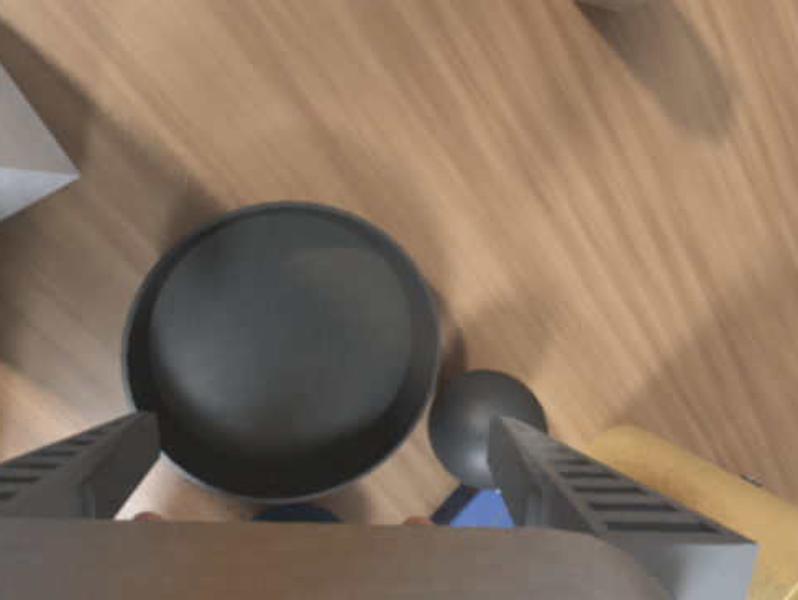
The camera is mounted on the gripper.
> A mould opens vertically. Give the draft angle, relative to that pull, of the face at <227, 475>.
about 10°
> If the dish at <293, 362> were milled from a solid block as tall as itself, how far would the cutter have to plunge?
about 17 mm
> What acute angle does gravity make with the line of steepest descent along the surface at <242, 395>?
about 90°
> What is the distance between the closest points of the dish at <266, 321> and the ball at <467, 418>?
about 5 mm
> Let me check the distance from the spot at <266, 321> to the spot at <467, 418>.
about 75 mm
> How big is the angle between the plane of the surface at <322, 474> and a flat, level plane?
about 80°
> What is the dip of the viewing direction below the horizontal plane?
about 67°
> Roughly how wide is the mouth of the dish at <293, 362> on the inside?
about 97 mm
